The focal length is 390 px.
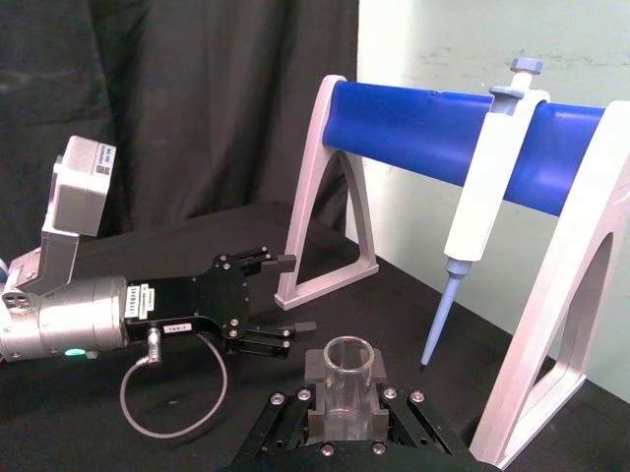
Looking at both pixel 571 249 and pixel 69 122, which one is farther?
pixel 69 122

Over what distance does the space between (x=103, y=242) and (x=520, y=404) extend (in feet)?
2.182

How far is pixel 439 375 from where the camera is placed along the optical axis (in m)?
0.402

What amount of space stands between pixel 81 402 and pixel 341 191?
2.270 ft

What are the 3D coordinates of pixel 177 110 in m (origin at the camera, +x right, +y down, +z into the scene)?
(-0.248, -0.229, 0.701)

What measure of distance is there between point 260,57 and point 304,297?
1.506 feet

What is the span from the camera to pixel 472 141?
29.7 centimetres

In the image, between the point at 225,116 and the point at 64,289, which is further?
the point at 225,116

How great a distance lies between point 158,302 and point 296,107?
23.27 inches

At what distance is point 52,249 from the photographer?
227 mm

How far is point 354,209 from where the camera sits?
0.535m

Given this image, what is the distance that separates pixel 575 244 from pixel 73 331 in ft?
1.134

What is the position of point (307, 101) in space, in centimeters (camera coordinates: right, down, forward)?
(-1.4, -28.0, 80.2)

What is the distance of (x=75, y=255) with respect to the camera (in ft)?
0.782

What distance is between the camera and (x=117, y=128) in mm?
678

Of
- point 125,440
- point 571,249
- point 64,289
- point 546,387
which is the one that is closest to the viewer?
point 571,249

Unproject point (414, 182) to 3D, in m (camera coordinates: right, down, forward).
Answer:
(0.234, -0.127, 0.903)

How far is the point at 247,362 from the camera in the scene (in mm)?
418

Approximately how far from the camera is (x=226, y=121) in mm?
729

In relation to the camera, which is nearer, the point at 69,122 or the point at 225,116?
the point at 69,122

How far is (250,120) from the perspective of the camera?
745 millimetres

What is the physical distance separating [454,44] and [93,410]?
31.56 inches

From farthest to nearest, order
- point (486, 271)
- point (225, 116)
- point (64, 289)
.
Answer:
point (486, 271)
point (225, 116)
point (64, 289)
